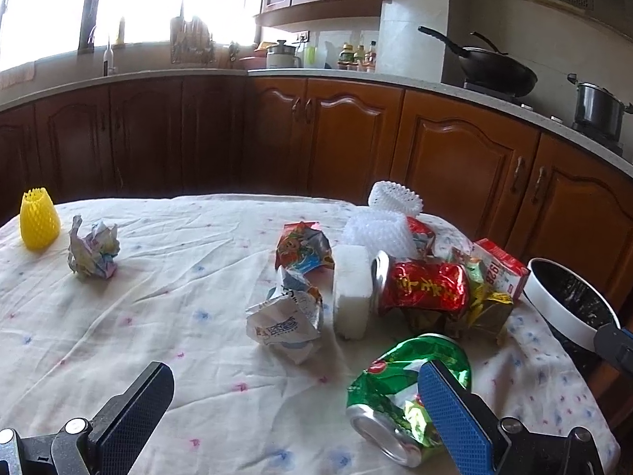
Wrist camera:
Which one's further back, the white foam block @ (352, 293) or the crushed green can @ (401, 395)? The white foam block.
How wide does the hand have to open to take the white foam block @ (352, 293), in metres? Approximately 0.031 metres.
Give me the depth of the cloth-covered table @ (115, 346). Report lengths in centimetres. Approximately 20.8 centimetres.
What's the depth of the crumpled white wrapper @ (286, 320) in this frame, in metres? Approximately 0.200 metres.
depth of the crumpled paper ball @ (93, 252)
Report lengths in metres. Approximately 0.259 metres.
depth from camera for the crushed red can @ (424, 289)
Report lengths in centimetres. Approximately 23.2 centimetres.
